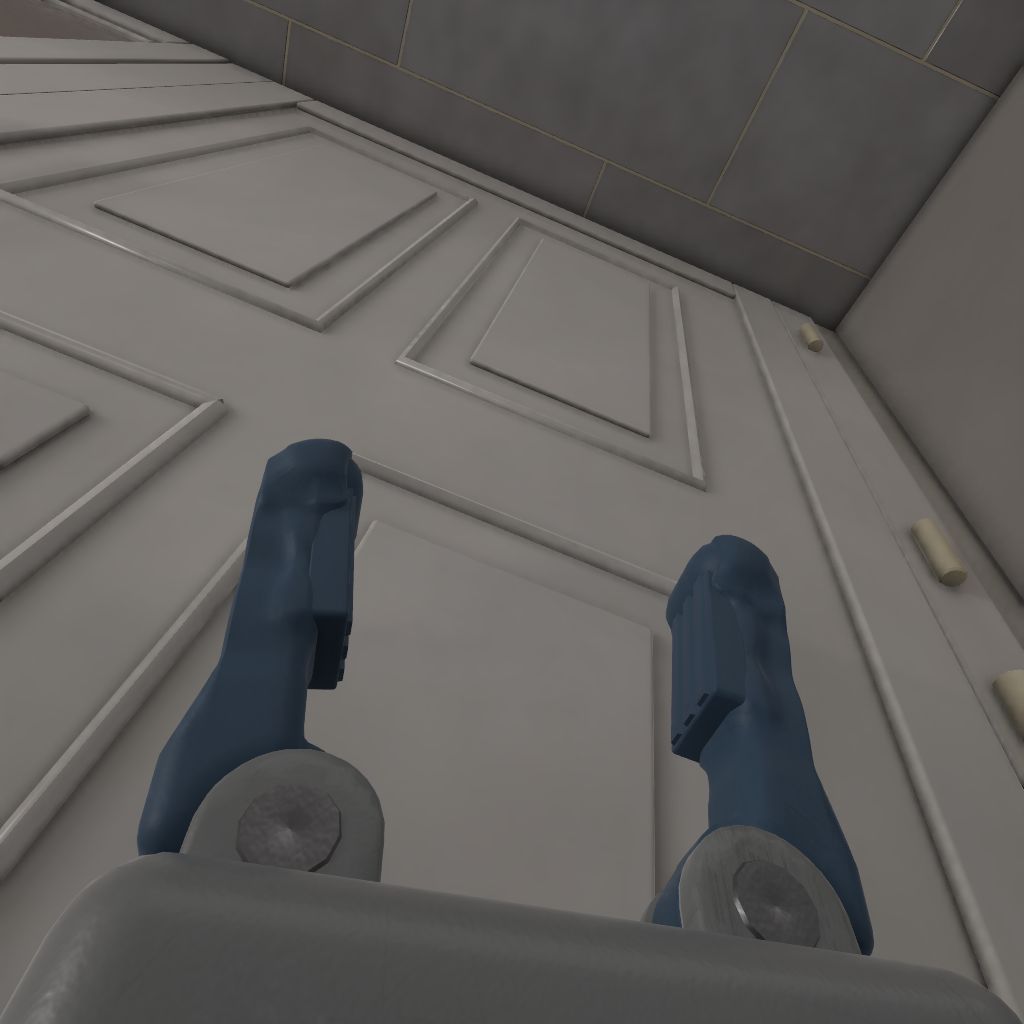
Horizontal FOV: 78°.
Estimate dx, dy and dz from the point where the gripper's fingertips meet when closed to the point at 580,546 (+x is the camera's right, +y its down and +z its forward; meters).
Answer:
(0.045, 0.019, 0.316)

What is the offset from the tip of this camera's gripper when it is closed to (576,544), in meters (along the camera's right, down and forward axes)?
(0.042, 0.018, 0.316)

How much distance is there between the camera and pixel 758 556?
0.115 meters

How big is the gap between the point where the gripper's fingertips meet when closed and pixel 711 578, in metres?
0.035

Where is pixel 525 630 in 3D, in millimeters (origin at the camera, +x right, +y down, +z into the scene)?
(8, 68, 363)

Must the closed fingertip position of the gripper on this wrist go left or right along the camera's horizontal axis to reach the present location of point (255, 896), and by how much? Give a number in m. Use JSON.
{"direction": "left", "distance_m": 0.019}

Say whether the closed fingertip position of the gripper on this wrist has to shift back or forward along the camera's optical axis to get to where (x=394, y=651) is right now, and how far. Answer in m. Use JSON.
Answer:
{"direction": "forward", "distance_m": 0.198}

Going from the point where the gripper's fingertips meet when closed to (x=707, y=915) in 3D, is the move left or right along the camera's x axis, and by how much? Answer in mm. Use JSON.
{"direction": "right", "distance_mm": 17}

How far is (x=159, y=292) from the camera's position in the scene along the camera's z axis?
51.0 cm

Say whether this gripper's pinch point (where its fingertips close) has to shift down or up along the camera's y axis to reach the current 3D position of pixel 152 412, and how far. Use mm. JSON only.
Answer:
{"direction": "up", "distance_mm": 68}

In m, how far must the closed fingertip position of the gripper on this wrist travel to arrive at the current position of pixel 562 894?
0.206

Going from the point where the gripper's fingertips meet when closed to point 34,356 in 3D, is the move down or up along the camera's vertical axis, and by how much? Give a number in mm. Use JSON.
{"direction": "up", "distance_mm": 104}

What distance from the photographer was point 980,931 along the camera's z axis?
31.4 centimetres

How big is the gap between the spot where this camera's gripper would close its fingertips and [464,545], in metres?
0.288

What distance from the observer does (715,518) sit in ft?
1.790

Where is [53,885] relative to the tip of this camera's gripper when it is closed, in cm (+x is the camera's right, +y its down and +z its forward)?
(-15.6, 12.0, 8.8)

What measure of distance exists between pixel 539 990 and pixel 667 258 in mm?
1294

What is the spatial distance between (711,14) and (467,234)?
1.856 ft

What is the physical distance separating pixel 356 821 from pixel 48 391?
0.419 metres

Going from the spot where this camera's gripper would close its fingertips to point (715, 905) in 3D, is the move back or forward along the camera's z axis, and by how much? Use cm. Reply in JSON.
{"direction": "back", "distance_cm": 5.9}
